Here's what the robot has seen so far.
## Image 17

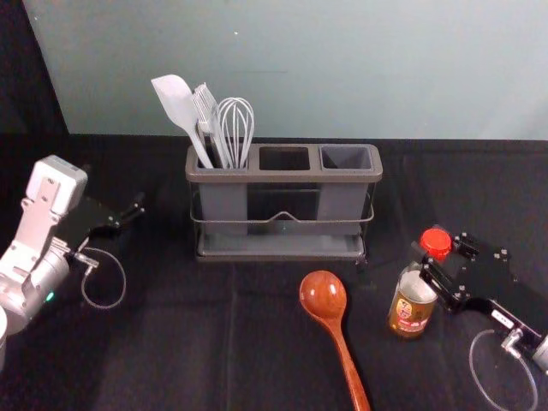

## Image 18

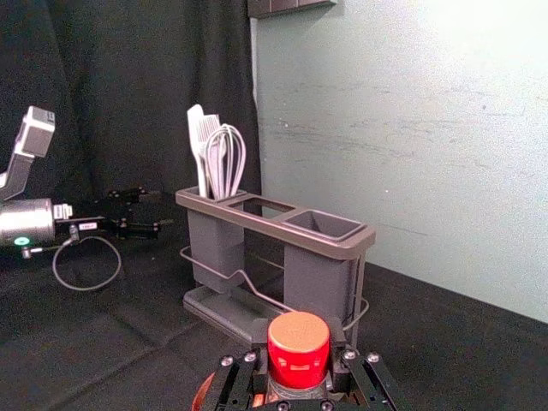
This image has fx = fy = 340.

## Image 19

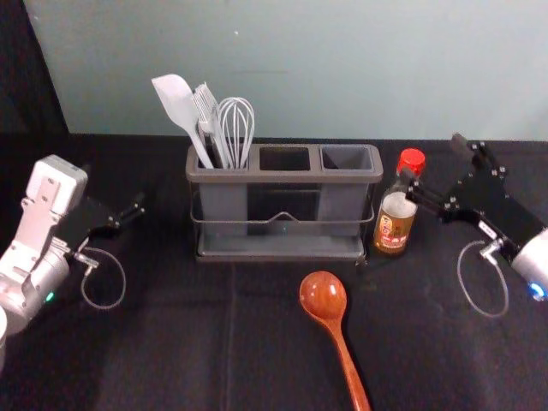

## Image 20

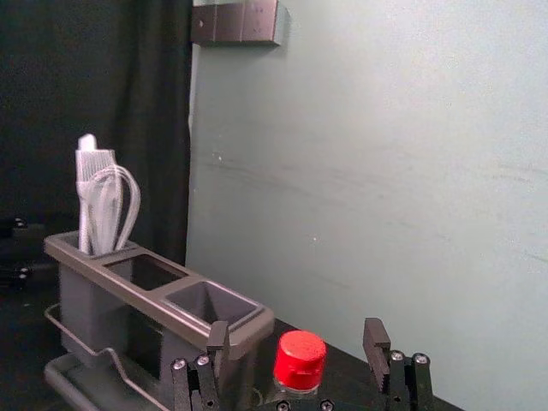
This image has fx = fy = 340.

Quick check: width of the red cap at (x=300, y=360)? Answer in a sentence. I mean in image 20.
Measured across, the red cap at (x=300, y=360) comes to 3.0 cm.
